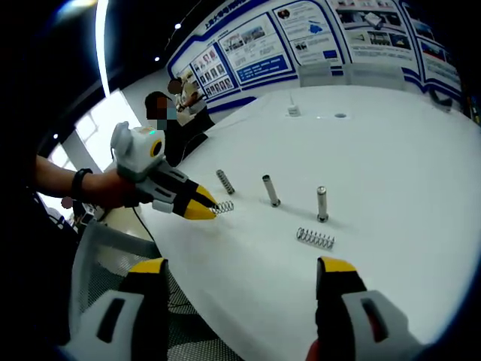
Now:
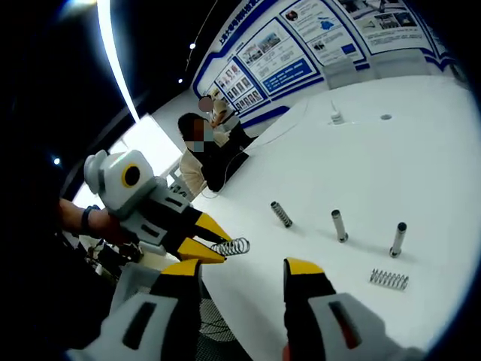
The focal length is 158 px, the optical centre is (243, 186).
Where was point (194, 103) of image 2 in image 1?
[164, 82]
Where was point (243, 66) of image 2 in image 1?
[222, 53]
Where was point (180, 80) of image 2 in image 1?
[157, 59]
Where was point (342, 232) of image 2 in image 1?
[274, 197]
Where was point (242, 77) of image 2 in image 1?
[218, 64]
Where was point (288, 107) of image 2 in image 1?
[255, 98]
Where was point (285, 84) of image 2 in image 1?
[258, 76]
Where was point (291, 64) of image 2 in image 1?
[268, 58]
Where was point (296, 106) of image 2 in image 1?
[262, 97]
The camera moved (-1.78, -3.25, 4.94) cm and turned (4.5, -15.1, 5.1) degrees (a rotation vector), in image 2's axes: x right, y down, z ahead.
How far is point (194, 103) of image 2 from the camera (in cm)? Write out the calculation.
Match in image 1: (164, 82)
Lens distortion: too large to triangulate
Depth ≈ 427.2 cm
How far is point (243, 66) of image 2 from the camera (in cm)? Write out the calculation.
Match in image 1: (222, 53)
Lens distortion: too large to triangulate
Depth ≈ 232.0 cm
